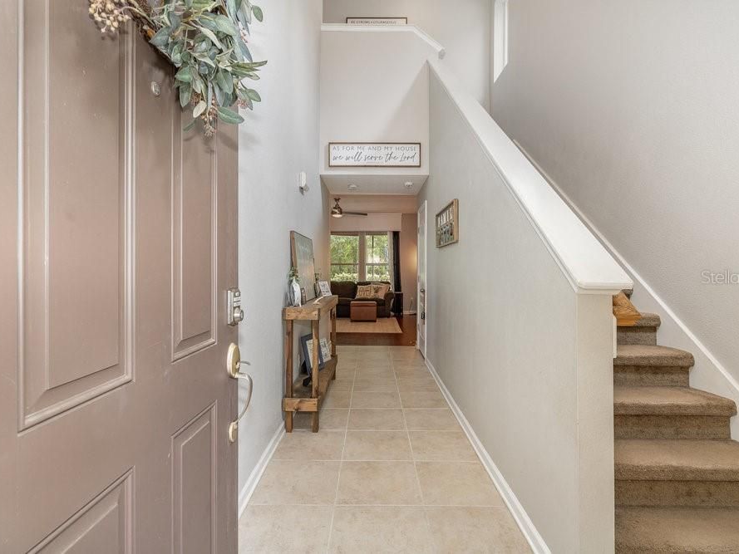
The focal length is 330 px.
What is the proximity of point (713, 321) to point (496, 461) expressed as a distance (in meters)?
1.46

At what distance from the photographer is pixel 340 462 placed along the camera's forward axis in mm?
2149

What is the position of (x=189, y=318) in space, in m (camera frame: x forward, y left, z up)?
(0.83, 0.46, -0.10)

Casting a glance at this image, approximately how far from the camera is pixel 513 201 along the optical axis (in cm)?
173

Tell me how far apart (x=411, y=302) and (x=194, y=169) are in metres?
9.48

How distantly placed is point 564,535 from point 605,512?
200mm

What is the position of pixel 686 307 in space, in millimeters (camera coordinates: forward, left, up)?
(2068, -1941, -189)

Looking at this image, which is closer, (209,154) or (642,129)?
(209,154)

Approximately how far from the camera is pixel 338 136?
408 cm

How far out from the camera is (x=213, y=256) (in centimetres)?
94

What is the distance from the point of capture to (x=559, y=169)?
347 cm

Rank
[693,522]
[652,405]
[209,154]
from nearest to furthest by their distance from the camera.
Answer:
[209,154]
[693,522]
[652,405]

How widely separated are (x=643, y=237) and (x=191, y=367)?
2.88m

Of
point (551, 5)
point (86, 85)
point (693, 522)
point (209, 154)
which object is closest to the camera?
point (86, 85)

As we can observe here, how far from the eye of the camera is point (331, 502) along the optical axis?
5.85ft

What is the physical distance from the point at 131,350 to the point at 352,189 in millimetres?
4427

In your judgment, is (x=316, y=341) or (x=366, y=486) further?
(x=316, y=341)

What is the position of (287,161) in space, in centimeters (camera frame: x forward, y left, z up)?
(260, 65, 91)

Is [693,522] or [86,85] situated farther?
[693,522]

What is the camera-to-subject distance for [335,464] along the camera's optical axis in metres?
2.12

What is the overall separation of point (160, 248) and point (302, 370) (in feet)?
8.49

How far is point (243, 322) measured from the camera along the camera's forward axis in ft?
5.71

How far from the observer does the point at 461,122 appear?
2672 millimetres
